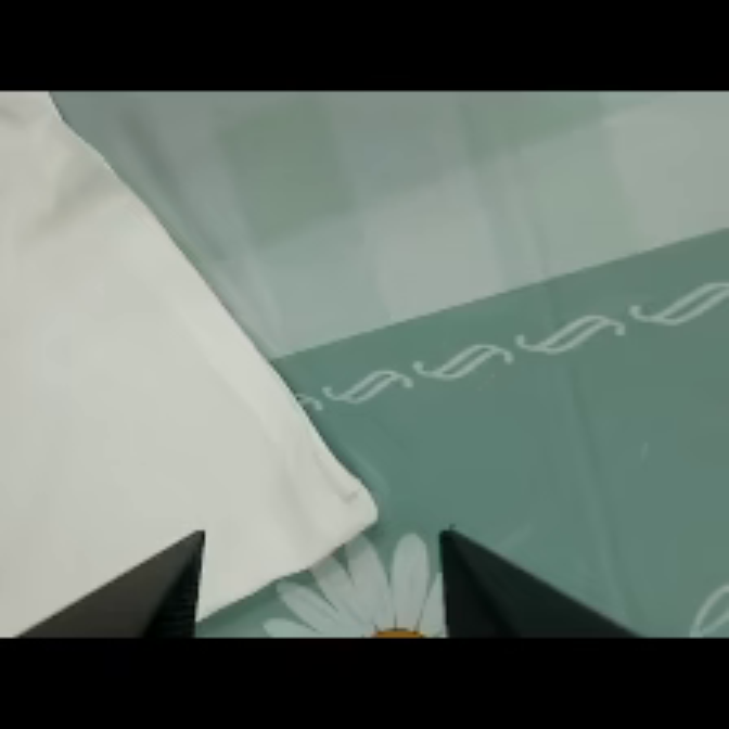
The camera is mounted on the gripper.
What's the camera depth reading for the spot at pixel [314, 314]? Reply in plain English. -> It's roughly 27.4 cm from the lens.
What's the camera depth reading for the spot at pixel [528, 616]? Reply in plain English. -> It's roughly 14.1 cm from the lens.
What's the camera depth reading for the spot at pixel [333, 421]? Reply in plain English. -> It's roughly 28.3 cm from the lens.
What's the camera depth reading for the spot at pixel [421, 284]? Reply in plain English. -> It's roughly 25.8 cm from the lens.
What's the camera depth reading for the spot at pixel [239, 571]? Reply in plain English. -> It's roughly 31.5 cm from the lens.
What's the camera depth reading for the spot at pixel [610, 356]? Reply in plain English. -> It's roughly 24.4 cm from the lens.
